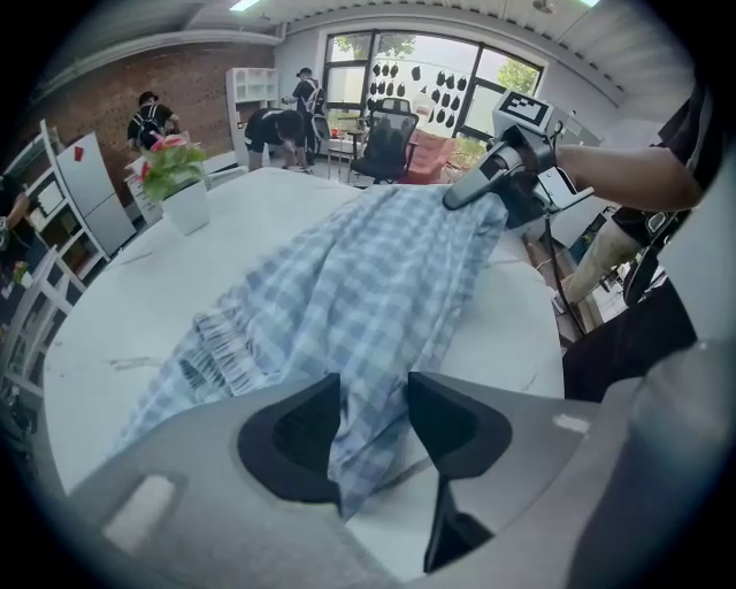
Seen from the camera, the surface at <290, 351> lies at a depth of 10.8cm.
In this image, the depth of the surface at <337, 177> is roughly 233.8cm.
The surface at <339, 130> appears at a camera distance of 264.9cm.
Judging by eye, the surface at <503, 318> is 16.8cm from the camera.
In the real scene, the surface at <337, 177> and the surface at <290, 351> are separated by 284.6cm, point to point.
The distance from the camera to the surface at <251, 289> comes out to 12.8cm.
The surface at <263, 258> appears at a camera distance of 16.0cm.
